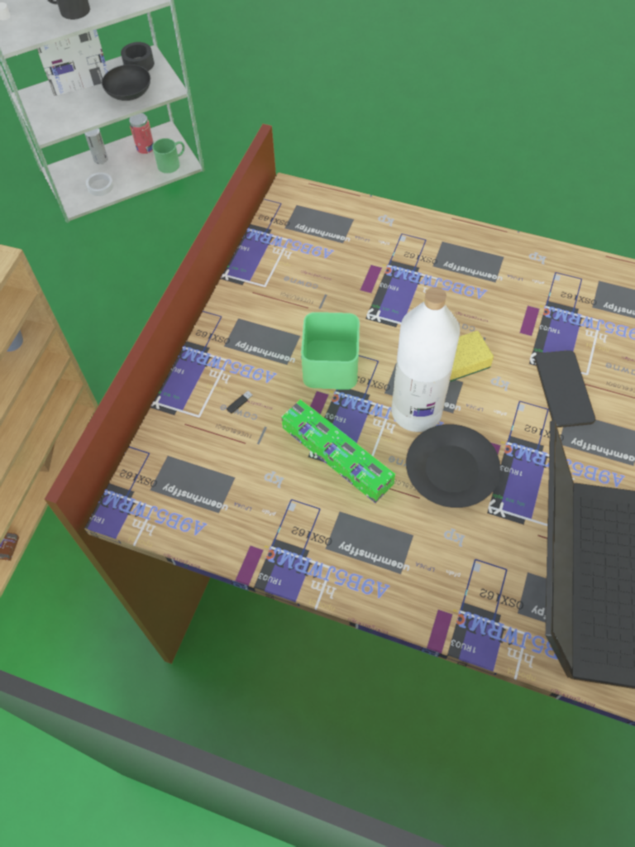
By my estimate, the USB stick at (239,402) is 1.41 metres from the camera.
The phone at (565,389) appears at a camera distance of 1.41 metres.
As the crow flies, the phone at (565,389) to the box at (338,451) is 0.42 metres.
distance from the surface at (575,710) to the plate at (453,466) is roughly 0.99 metres
From the lens, the surface at (607,662) is about 1.17 metres away.
